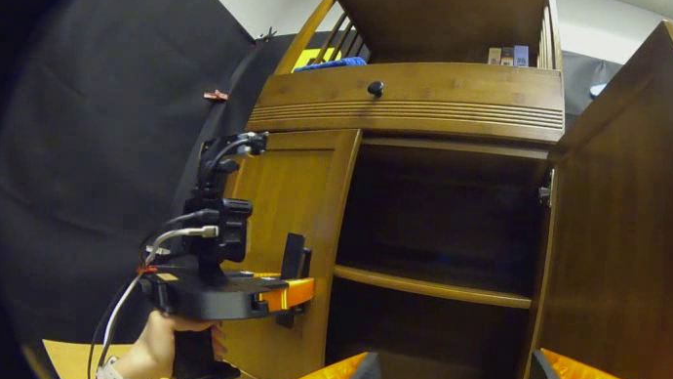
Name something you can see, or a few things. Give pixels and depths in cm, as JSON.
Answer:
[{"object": "knob", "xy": [375, 88], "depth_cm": 45.4}]

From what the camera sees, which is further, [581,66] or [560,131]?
[581,66]

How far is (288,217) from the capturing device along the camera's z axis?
1.569 ft

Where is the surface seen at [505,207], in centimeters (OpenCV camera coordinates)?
(39.2, 4.5, 65.0)

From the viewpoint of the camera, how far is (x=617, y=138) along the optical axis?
146 millimetres

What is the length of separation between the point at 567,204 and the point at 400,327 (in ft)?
1.846

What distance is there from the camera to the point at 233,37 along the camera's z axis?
3.917ft

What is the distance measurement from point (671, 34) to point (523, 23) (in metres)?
0.731

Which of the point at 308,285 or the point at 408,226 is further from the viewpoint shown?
the point at 408,226

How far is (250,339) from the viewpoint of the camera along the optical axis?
46.2 centimetres

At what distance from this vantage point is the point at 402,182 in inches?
30.46

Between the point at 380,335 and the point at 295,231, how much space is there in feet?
1.382

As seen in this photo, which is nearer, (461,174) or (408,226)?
(461,174)

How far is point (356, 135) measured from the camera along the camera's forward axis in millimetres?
458

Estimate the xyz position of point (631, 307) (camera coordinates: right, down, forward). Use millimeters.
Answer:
(148, 71, 97)

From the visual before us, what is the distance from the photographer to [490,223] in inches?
25.93

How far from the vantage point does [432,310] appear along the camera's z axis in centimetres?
64.7

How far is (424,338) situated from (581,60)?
1.151 m
